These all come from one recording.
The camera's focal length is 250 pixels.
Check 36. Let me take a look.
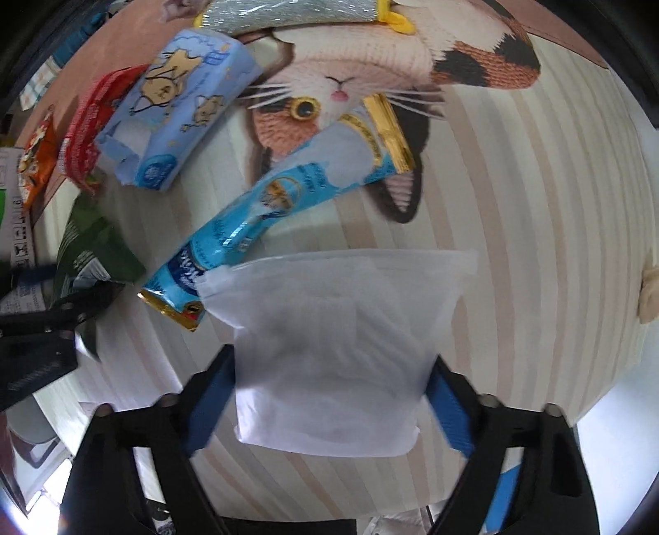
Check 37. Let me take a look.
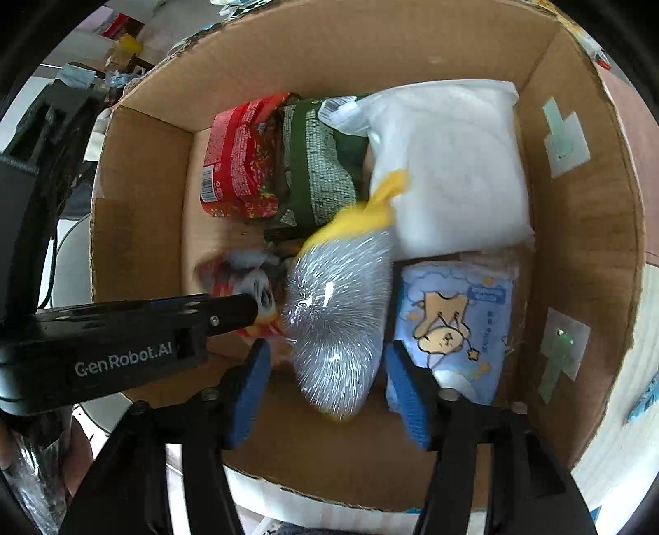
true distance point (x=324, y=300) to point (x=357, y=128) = 10 cm
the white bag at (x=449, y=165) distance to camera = 9 cm
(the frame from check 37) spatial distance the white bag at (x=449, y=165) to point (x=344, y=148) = 6 cm
